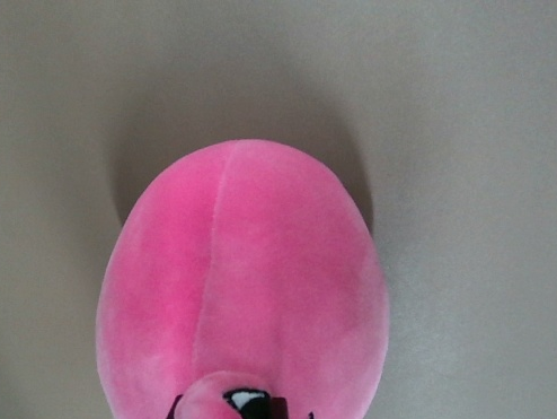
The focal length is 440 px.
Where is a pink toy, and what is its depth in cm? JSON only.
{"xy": [245, 279], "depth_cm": 15.3}
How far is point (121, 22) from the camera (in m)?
0.22
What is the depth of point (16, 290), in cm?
33.1
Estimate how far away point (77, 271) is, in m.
0.31
